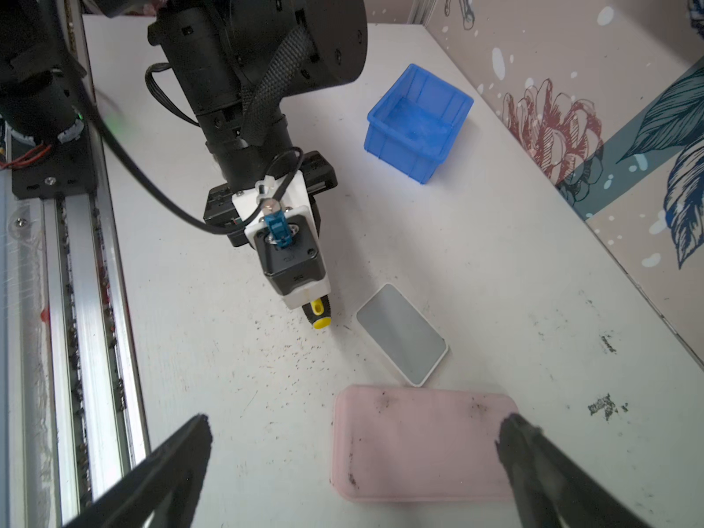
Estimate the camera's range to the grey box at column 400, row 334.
roughly 33.9cm
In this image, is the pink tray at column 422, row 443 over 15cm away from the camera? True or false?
true
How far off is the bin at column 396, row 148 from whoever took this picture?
roughly 46.1cm
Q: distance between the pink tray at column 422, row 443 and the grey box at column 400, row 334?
roughly 10.2cm
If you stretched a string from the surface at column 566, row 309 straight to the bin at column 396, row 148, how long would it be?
roughly 34.3cm
